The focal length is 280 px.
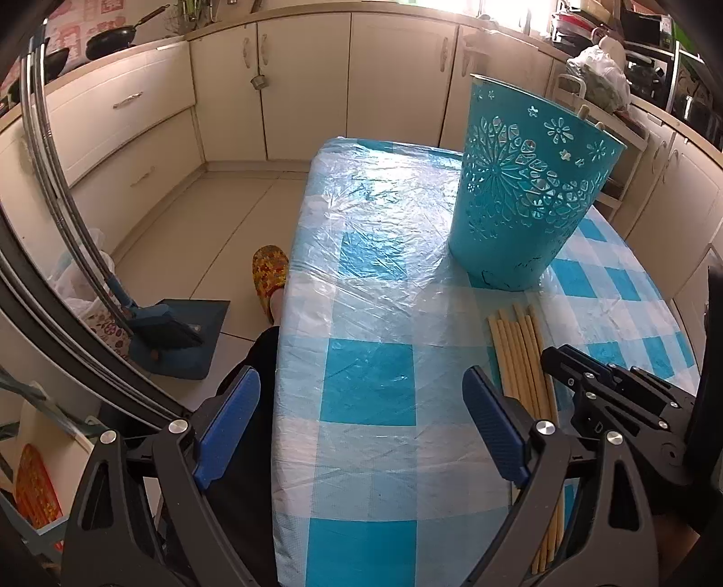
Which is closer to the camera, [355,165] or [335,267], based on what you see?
[335,267]

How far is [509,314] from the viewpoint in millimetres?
202

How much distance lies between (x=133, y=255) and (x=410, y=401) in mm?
1157

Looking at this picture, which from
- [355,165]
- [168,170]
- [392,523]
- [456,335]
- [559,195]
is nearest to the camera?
[392,523]

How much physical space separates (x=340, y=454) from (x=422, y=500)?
0.052 metres

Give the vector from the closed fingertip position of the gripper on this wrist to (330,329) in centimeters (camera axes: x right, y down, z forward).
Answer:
(-1.9, -1.1, 5.4)

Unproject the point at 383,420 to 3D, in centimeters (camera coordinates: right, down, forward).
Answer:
(1.4, 7.2, 14.6)

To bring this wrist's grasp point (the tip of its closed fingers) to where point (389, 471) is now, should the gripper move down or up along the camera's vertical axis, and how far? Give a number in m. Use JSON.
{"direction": "down", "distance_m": 0.061}

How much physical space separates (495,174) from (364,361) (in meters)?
0.151

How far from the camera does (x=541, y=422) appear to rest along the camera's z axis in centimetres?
6.8

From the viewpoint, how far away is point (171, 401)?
1.251ft

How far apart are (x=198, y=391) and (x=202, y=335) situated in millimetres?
151

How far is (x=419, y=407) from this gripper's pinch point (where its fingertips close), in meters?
0.053

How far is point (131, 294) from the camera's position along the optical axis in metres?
0.711

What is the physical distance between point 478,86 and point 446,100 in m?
0.904

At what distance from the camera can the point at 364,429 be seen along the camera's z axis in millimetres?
142

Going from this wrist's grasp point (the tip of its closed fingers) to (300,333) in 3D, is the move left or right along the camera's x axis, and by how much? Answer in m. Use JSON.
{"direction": "left", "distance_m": 0.039}

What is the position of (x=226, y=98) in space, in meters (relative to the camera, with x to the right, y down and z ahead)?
(-0.573, -0.838, 0.875)

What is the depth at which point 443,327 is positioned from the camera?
19.2 cm

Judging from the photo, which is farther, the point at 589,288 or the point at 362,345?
the point at 589,288

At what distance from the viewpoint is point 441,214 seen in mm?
281

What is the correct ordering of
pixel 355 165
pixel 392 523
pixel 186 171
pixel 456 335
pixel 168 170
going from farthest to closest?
pixel 186 171 → pixel 168 170 → pixel 355 165 → pixel 456 335 → pixel 392 523

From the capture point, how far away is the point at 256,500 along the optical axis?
0.459ft

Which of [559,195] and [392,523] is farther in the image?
[559,195]

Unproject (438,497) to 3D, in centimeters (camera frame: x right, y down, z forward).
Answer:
(4.3, 11.0, 11.6)

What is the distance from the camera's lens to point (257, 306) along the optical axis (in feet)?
2.332

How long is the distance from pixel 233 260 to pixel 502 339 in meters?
0.820
